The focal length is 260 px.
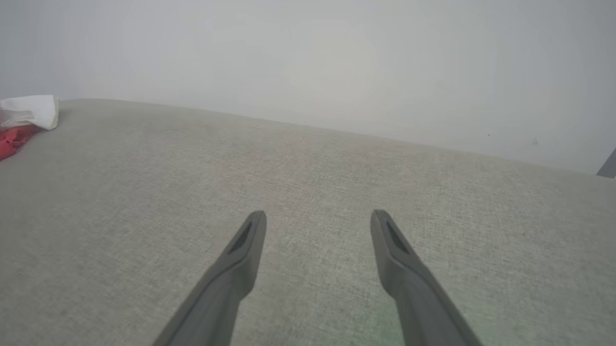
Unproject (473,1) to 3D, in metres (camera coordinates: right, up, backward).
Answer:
(0.218, 0.226, -0.325)

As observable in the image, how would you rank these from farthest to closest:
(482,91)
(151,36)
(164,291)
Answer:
1. (151,36)
2. (482,91)
3. (164,291)

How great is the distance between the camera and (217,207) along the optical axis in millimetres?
193

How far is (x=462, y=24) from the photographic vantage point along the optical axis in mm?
344

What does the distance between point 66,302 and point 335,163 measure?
0.682 ft

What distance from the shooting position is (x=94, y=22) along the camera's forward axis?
1.823 feet

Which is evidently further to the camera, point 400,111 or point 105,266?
point 400,111

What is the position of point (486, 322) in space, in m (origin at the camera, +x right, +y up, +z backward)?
(0.090, -0.075, -0.124)

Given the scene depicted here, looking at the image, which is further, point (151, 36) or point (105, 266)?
point (151, 36)

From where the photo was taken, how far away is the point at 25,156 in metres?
0.285

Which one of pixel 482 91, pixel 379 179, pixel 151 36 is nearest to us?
pixel 379 179

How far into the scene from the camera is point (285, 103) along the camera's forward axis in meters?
0.508

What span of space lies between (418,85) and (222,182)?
1.142 feet

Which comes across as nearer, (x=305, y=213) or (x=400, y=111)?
(x=305, y=213)

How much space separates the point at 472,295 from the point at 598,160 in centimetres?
43.6

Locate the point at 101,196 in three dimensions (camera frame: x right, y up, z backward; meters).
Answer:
(-0.171, -0.020, -0.211)

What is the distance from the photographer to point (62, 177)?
0.240m

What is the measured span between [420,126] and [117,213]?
437mm

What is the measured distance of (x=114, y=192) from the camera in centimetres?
21.5

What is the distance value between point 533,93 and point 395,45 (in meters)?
0.211

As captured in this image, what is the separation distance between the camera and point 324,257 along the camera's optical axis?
0.156 meters

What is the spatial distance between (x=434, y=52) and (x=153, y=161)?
1.309 feet

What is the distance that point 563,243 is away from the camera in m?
0.164
